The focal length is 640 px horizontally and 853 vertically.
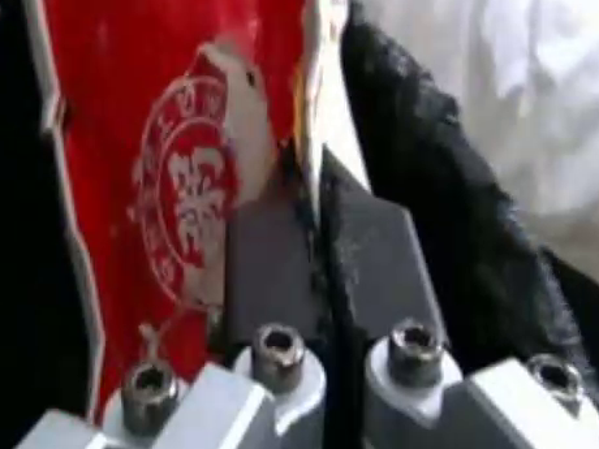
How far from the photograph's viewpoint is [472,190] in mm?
207

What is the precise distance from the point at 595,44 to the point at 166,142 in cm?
72.7

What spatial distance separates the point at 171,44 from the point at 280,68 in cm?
2.9

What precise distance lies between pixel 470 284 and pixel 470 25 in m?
0.468

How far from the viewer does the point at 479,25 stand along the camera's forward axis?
0.640 m

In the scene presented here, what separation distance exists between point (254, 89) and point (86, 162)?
0.047 meters

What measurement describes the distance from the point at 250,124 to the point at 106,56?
1.58 inches

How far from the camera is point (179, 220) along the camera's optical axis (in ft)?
0.505

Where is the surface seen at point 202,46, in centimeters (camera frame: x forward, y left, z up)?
(15.3, 2.4, 3.3)

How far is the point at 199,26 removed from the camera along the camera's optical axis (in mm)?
153

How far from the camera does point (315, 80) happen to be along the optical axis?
0.133 m

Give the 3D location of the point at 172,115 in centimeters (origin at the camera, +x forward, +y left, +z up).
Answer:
(15.4, 3.2, 2.0)

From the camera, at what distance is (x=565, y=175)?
77.2 centimetres

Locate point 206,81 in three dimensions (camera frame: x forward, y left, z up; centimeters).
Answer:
(15.3, 2.3, 2.6)

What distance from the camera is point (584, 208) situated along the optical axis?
808mm

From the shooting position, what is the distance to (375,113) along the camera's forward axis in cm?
21.7

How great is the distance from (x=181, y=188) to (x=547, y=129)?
2.162ft

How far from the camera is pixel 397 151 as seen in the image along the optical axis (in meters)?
0.218
